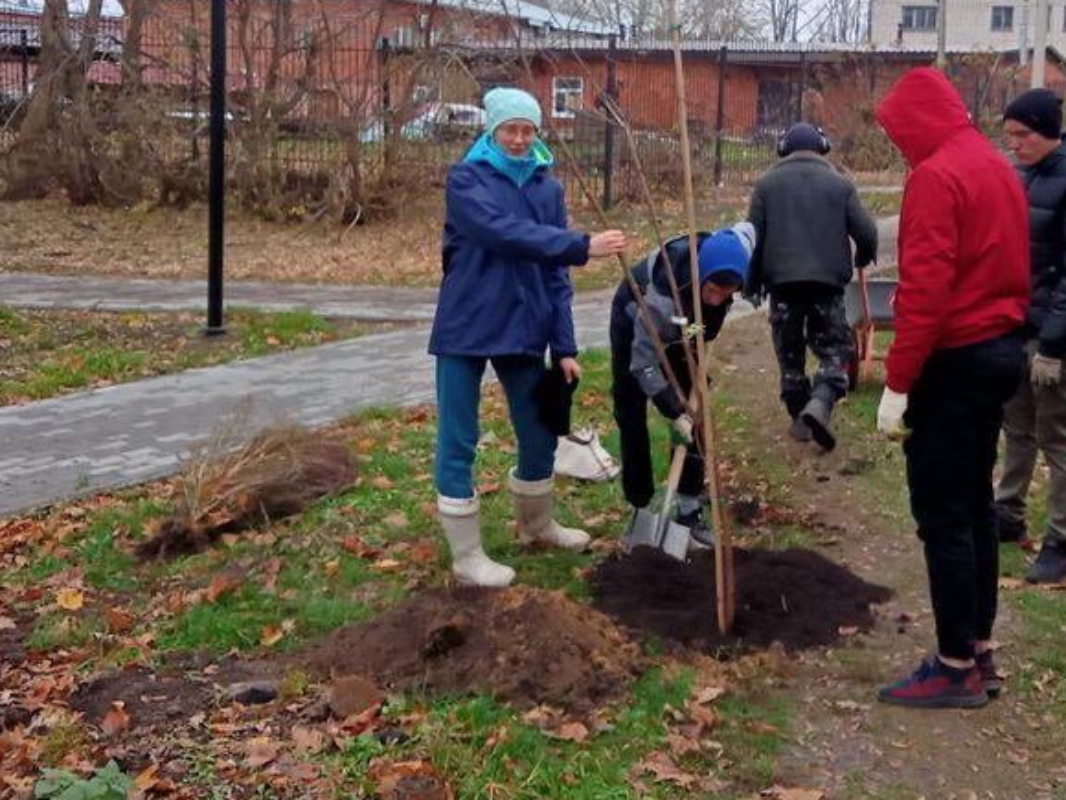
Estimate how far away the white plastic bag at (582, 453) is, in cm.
607.0
